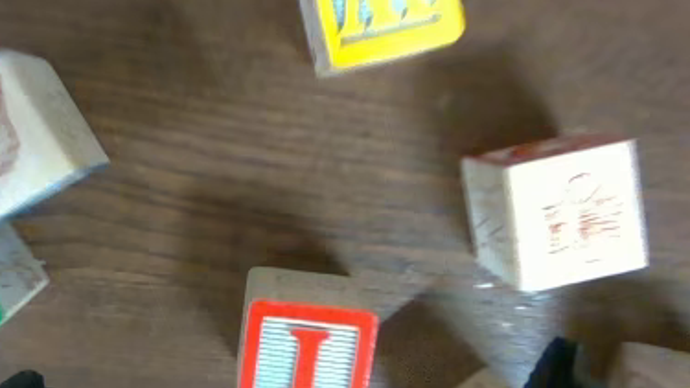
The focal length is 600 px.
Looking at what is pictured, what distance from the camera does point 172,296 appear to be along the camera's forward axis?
163mm

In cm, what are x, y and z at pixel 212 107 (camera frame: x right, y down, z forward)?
(-3.6, -2.3, 15.9)

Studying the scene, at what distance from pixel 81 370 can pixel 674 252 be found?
0.569ft

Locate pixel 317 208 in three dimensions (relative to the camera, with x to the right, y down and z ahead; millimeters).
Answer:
(-8, 4, 167)

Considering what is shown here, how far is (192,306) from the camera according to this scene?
0.540 ft

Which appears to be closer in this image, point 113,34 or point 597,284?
point 113,34

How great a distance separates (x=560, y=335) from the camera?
0.601 feet

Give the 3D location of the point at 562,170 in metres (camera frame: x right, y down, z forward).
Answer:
(0.048, -0.005, 0.142)

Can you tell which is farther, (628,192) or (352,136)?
(352,136)

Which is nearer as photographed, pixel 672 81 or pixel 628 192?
pixel 628 192

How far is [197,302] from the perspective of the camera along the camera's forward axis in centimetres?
16.5

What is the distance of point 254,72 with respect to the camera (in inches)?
6.27

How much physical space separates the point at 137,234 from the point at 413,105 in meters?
0.084

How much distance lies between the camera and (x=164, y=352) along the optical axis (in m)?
0.165

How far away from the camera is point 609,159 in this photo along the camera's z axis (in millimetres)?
144

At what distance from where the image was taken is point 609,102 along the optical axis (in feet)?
0.578

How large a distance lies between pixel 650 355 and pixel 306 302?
0.105 meters

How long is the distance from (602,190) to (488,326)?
5.5cm

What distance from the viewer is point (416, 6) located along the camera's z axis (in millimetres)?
133

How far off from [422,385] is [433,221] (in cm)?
4.8

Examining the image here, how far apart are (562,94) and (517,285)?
0.059 meters
